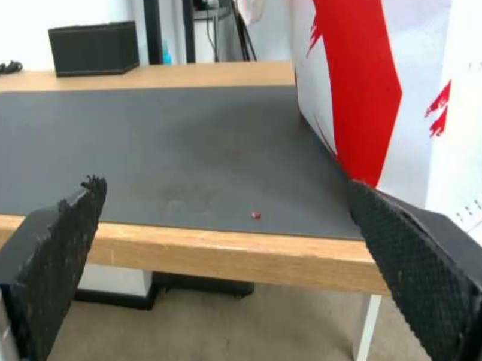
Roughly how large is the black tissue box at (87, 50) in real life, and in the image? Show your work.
Physical size: about 22.9 cm
Endpoints: (52, 53), (137, 46)
Size in the image = sqrt((137 - 52)^2 + (53 - 46)^2) = 85 px
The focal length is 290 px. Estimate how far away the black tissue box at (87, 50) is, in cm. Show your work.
Distance = focal length * physical size / size in the image = 290 * 22.9 / 85 = 78.1 cm
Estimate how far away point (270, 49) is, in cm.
297.4
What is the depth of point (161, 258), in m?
0.259
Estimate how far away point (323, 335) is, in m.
1.094
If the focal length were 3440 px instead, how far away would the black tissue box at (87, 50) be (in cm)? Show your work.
Distance = focal length * physical size / size in the image = 3440 * 22.9 / 85 = 926.8 cm
